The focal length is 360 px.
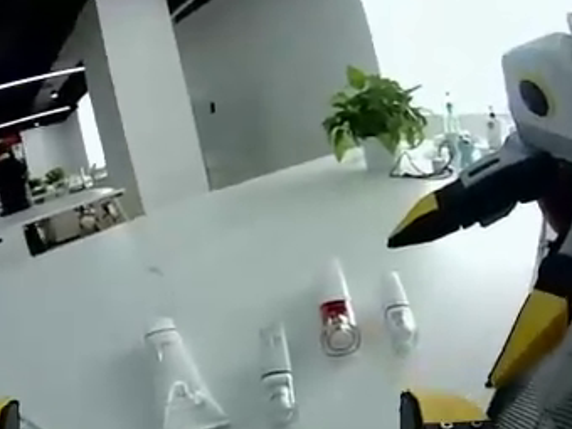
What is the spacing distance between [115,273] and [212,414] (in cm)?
48.8

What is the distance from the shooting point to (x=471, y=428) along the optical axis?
0.077m

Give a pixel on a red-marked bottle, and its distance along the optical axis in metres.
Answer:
(337, 315), 0.363 metres

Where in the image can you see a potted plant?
(377, 115)

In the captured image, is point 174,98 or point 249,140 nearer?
point 174,98

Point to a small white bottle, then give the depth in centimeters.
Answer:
(397, 312), 35.4 centimeters

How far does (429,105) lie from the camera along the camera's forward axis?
2440 millimetres

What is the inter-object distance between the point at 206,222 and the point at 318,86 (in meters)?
2.430

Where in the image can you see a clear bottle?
(276, 372)

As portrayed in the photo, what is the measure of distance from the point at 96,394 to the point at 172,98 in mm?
3021

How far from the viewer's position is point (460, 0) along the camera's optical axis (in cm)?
200.0

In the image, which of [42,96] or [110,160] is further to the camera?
[42,96]

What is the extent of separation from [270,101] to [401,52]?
1.425m

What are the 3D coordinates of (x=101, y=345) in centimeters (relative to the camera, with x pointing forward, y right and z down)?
(39.8, -23.6, 17.3)

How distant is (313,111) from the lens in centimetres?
313.6

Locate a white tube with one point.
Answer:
[180,386]

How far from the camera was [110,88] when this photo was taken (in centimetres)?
260.5

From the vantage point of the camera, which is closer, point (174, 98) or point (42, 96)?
point (174, 98)

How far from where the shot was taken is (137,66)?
267.5 centimetres

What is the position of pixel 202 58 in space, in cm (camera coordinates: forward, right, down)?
(377.8, -88.6, -183.4)

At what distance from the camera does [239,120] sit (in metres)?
3.693

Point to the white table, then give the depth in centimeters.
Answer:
[206,251], 71.7 centimeters

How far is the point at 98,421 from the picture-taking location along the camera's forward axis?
0.261m
